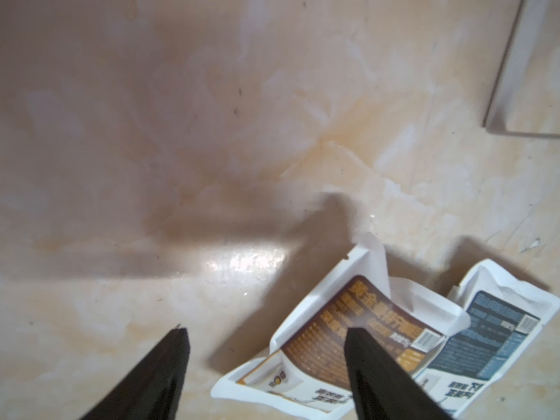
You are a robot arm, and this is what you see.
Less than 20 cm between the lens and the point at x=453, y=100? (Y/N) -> Y.
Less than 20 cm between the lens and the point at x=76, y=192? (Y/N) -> Y.
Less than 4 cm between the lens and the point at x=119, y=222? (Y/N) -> N.
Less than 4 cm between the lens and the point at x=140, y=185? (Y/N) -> N.
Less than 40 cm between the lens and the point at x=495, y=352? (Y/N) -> Y.
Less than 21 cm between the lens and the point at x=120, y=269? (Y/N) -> Y.
